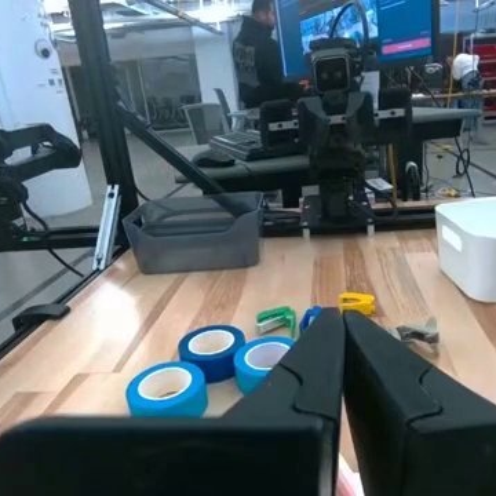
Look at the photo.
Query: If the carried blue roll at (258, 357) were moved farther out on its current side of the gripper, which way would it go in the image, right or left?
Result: left
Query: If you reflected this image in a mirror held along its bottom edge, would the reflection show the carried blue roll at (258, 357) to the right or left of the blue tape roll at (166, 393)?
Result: right
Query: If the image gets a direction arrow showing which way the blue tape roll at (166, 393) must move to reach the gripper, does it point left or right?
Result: right
